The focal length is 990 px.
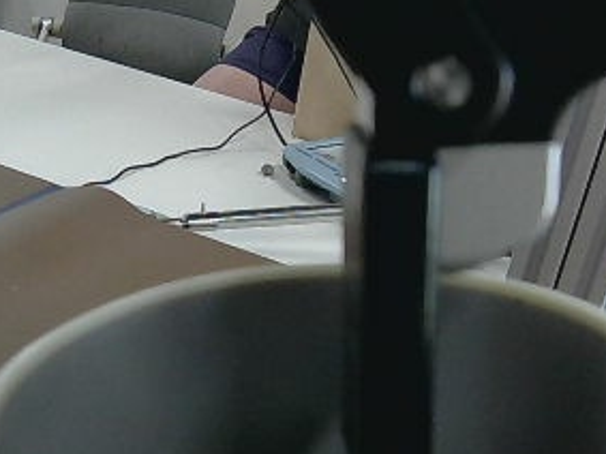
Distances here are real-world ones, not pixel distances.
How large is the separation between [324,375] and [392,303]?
0.052 meters

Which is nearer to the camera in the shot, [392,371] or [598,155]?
[392,371]

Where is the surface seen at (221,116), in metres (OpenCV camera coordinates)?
(-0.114, -0.154, 1.384)

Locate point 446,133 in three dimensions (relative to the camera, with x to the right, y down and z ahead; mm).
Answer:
(13, -9, 94)

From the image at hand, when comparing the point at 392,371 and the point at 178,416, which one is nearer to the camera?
the point at 392,371

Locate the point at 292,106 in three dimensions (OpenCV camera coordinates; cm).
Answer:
(-1.6, -17.4, 143.9)

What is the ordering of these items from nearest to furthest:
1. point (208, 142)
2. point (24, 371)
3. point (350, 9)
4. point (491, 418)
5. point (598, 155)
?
point (350, 9), point (24, 371), point (491, 418), point (598, 155), point (208, 142)

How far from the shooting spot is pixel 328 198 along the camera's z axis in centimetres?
115.7

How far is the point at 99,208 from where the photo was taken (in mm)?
781

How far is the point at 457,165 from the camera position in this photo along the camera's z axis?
0.351 feet

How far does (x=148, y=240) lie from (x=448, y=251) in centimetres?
64.9

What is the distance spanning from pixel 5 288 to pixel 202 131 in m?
0.698

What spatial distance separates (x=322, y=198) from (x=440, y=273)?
1044 millimetres

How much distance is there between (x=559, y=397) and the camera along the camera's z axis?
0.136 meters

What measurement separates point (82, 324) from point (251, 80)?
4.646 ft

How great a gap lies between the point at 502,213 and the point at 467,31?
0.080 ft

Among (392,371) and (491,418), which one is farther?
(491,418)

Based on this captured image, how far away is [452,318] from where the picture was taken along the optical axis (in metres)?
0.143

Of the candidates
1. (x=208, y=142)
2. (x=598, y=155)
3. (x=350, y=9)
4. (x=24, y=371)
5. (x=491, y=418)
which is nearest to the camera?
(x=350, y=9)

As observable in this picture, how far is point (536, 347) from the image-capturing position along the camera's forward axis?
13.8cm

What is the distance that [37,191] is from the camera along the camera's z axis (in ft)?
2.595

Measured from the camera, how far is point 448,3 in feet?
0.293

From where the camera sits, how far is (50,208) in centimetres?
76.4
